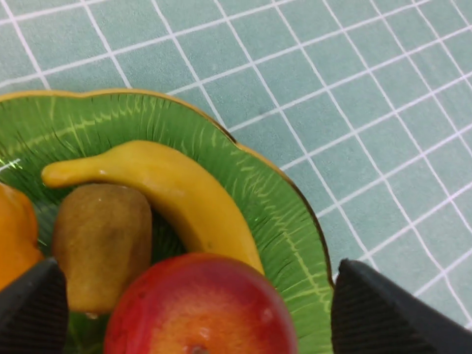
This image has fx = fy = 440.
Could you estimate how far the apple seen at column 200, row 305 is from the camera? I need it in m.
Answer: Roughly 0.163 m from the viewpoint.
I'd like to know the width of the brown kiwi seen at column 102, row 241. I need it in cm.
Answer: Approximately 4.6 cm.
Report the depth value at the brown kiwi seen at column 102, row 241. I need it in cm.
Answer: Estimated at 20.6 cm.
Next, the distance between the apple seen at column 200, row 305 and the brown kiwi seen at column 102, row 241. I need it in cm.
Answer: That's roughly 6.5 cm.
